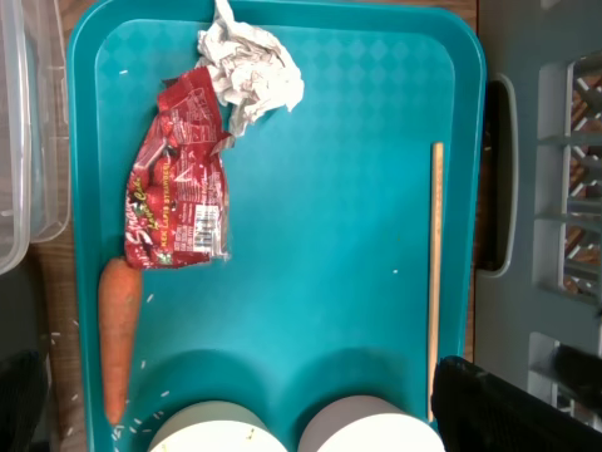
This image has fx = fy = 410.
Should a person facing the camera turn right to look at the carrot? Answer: yes
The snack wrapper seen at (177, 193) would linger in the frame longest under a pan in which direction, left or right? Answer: left
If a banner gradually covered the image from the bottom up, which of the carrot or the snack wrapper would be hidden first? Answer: the carrot
